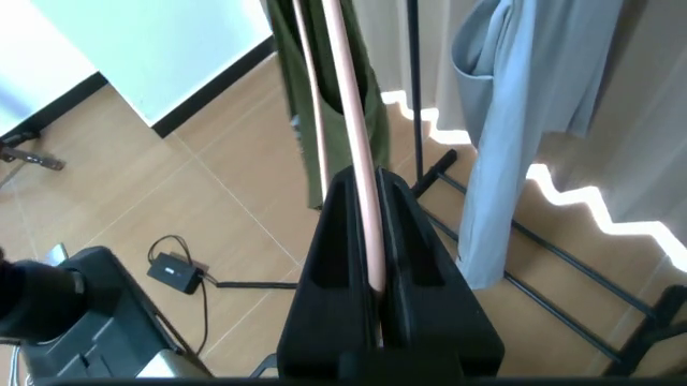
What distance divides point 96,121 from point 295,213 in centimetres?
147.3

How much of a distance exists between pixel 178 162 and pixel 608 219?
1.68 meters

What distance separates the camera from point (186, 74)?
5.806 ft

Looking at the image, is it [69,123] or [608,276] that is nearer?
[608,276]

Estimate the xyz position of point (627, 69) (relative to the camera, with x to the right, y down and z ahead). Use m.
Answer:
(0.599, -0.268, 0.732)

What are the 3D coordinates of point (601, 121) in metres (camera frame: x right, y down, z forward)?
(0.645, -0.186, 0.868)

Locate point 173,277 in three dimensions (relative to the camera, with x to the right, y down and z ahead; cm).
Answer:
(-62.7, 30.0, 130.0)

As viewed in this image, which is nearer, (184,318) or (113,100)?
(184,318)

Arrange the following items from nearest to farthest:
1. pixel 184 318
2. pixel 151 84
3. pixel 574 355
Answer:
1. pixel 574 355
2. pixel 184 318
3. pixel 151 84

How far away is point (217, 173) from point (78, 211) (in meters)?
0.76

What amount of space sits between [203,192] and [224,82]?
0.67 meters

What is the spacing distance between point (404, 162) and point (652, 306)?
0.80 metres

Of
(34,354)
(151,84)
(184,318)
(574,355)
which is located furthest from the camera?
(151,84)

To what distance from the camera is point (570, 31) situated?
1.417 feet

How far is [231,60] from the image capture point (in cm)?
186.6

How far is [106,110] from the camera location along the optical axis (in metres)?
2.00

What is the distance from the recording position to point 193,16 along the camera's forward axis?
65.67 inches

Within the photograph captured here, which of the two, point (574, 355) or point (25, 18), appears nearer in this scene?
point (574, 355)

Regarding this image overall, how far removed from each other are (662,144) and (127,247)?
1835mm

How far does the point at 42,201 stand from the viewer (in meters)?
1.80

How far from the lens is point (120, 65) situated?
5.218 ft

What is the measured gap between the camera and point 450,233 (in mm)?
1127

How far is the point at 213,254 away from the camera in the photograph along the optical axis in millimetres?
1360
